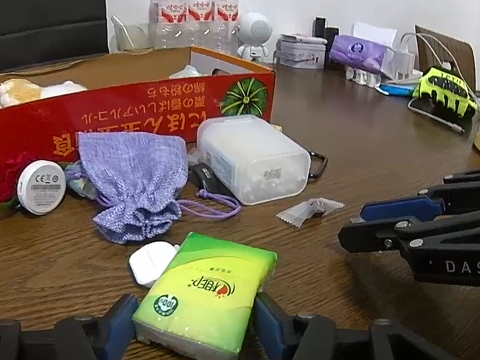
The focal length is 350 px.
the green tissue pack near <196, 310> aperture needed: 4.4 centimeters
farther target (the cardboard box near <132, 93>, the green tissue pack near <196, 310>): The cardboard box
